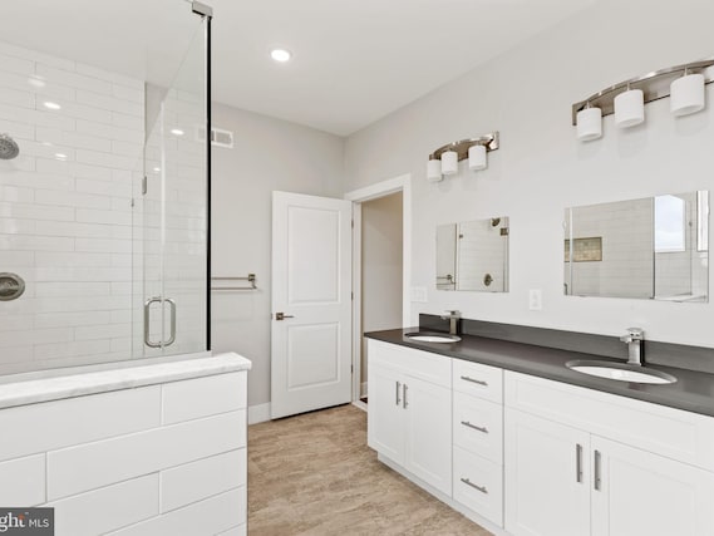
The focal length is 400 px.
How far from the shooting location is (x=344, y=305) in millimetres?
3795

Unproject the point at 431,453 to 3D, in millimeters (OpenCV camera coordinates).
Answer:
(413, 1029, 2178)

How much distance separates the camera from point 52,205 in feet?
4.62

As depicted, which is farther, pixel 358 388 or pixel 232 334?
pixel 358 388

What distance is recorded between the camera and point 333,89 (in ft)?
9.80

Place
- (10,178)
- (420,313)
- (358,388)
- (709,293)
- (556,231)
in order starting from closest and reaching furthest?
(10,178), (709,293), (556,231), (420,313), (358,388)

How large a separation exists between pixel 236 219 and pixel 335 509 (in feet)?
7.48

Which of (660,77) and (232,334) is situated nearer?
(660,77)

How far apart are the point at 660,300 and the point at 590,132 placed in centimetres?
85

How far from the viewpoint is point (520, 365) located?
174 cm

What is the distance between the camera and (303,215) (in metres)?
3.57

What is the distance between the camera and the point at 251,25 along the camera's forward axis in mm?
2232

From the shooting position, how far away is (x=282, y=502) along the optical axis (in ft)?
7.17

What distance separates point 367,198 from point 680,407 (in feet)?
9.41

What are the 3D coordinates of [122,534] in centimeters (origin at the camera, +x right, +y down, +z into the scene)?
(-65, 74, 112)

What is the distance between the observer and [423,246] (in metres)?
3.03

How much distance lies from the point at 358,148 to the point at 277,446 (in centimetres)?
267

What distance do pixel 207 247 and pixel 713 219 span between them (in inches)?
79.1

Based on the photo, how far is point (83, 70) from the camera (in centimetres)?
157

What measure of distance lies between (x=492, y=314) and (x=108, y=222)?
211cm

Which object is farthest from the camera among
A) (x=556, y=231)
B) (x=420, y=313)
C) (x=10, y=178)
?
(x=420, y=313)

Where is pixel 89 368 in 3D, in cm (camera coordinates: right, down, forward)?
(-78, 29, 118)

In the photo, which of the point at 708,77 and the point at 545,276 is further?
the point at 545,276
